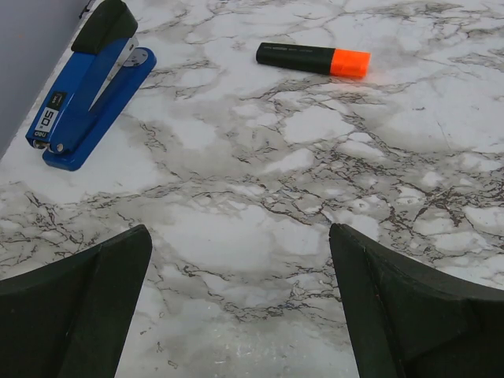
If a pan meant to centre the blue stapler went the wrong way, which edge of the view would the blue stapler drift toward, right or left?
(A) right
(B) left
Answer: (B) left
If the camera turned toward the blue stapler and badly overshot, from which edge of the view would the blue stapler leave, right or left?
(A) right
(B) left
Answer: (A) right
